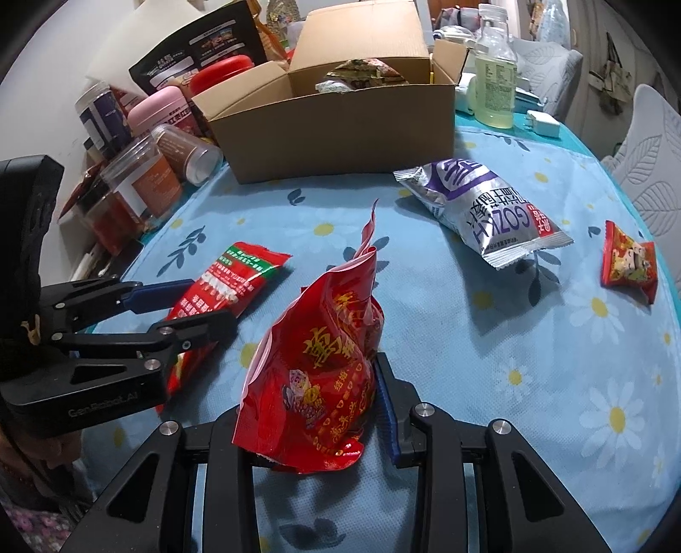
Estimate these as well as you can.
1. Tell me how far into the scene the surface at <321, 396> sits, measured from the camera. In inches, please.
3.4 inches
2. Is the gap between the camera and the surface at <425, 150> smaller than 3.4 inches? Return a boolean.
false
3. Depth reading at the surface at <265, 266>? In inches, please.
6.4 inches
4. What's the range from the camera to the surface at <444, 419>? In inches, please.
2.8 inches
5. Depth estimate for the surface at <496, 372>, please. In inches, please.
4.1 inches
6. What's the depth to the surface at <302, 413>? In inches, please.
3.1 inches
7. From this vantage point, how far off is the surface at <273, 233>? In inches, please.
7.9 inches
